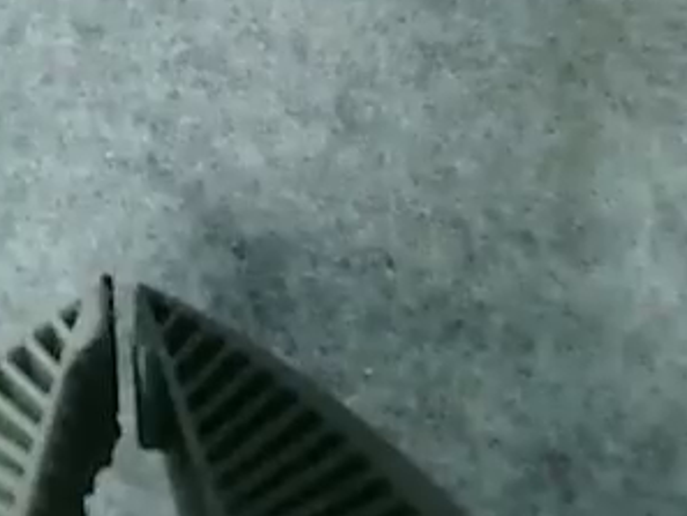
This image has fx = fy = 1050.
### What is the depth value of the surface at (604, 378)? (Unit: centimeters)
15.3

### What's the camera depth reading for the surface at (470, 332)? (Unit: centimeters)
15.4

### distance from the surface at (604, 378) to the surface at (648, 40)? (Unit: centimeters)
5.0

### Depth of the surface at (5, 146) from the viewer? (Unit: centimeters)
15.6

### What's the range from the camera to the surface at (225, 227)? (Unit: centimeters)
15.6

